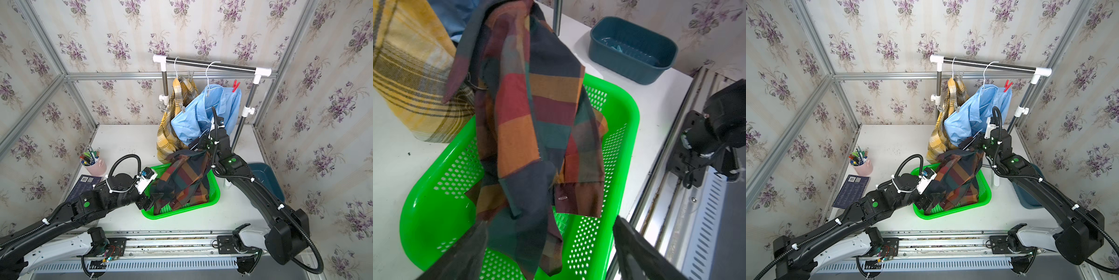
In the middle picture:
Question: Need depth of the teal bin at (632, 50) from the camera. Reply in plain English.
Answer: About 55.2 cm.

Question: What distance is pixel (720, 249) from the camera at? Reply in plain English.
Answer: Roughly 30.6 cm.

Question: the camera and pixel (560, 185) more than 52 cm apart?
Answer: No

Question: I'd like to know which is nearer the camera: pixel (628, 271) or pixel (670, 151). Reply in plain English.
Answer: The closer one is pixel (628, 271).

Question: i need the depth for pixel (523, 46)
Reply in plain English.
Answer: I'd estimate 15.3 cm.

